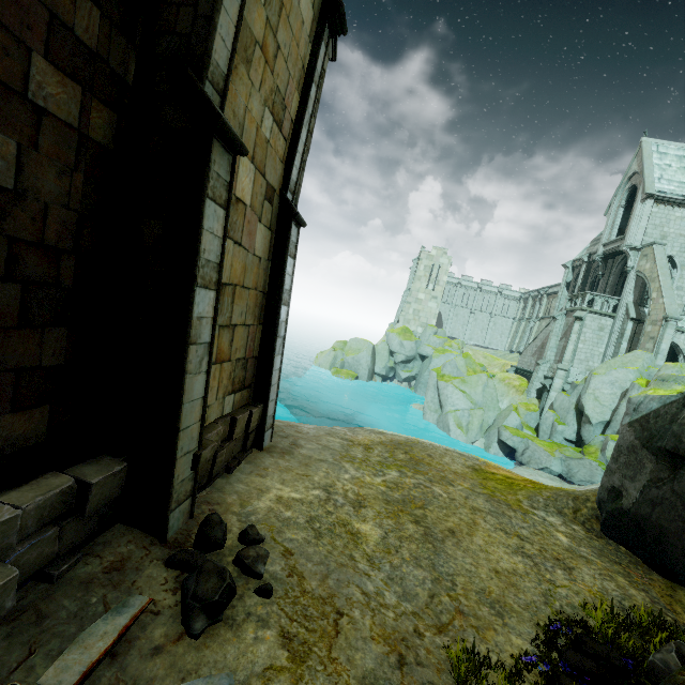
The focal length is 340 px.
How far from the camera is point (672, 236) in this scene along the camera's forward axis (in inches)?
1072

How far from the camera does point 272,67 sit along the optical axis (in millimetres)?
6418

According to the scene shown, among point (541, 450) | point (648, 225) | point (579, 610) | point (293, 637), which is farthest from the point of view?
point (648, 225)

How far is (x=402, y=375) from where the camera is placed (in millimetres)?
50531

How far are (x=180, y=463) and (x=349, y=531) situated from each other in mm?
3393

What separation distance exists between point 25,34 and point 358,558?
25.8 feet

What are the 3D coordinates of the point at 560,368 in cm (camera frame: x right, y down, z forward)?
(1828, 220, 2875)

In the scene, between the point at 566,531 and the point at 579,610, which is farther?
the point at 566,531

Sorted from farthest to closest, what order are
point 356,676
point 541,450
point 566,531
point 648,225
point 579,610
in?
point 648,225
point 541,450
point 566,531
point 579,610
point 356,676

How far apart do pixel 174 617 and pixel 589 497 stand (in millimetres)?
10148

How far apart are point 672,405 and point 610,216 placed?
3152 cm

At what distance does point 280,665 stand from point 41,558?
2798 mm

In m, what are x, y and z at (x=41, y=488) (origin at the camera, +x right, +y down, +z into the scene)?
(-3.28, 1.59, 3.73)

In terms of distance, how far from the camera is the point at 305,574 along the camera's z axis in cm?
497

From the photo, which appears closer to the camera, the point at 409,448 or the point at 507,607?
the point at 507,607

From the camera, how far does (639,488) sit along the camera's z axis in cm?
774

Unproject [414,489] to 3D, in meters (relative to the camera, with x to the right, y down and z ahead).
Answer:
(1.80, 3.67, 8.55)

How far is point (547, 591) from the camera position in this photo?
597 cm

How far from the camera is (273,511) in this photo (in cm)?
624

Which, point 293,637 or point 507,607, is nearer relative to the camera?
point 293,637

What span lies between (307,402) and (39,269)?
43287 millimetres

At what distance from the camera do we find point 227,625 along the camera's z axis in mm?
3926

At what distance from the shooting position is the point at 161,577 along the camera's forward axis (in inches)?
166
